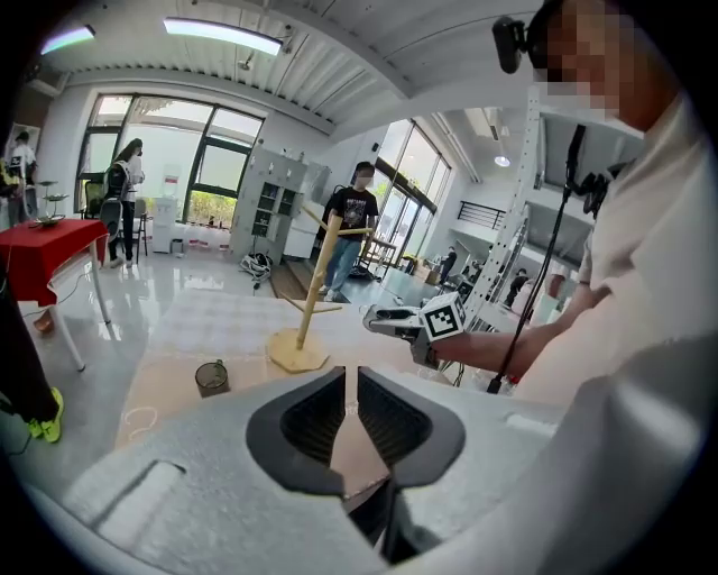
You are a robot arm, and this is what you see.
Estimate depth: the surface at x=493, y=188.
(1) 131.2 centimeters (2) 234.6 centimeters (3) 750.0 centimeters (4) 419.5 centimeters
(4) 419.5 centimeters
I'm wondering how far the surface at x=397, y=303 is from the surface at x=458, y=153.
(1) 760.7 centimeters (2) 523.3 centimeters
(2) 523.3 centimeters
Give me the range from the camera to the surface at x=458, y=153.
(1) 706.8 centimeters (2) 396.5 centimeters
(2) 396.5 centimeters
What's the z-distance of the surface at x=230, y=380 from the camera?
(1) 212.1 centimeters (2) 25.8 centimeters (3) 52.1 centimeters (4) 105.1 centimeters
(2) 25.8 centimeters
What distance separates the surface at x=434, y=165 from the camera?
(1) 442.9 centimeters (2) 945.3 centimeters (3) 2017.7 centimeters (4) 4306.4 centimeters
(1) 442.9 centimeters
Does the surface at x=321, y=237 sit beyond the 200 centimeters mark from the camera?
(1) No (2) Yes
(2) Yes
